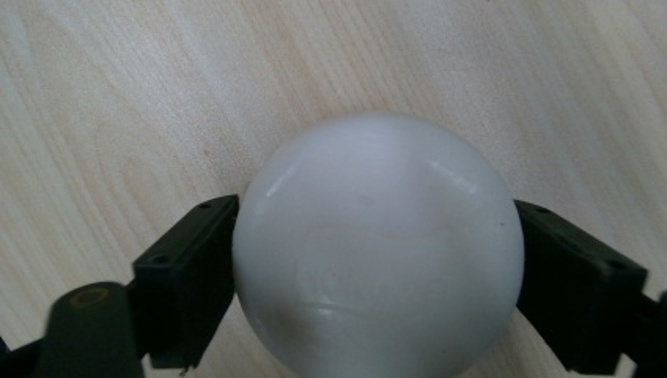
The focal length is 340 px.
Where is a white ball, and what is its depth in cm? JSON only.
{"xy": [378, 238], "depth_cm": 6.7}
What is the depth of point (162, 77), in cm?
10.3
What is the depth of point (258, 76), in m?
0.102
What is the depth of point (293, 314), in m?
0.070
